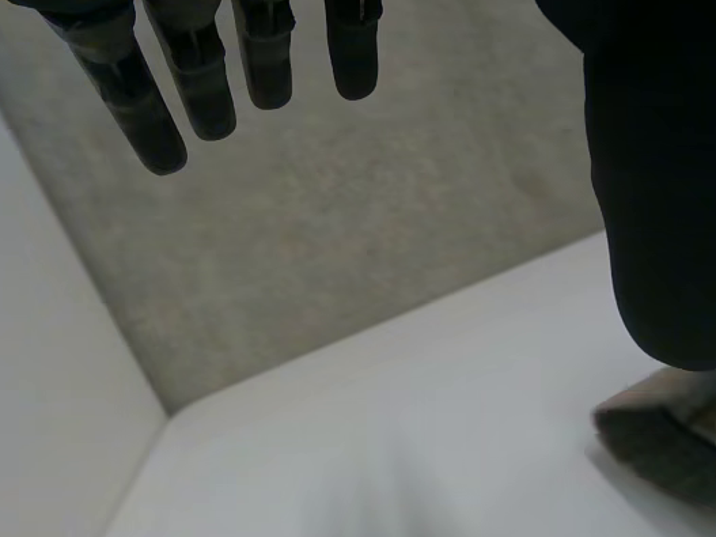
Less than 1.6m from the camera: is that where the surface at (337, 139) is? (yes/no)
yes
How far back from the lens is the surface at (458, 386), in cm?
48.8cm
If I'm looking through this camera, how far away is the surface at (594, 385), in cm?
40.4cm
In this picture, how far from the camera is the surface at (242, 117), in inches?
27.4in
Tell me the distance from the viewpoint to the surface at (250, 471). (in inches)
19.7in
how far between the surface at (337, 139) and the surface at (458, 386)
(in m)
0.376m
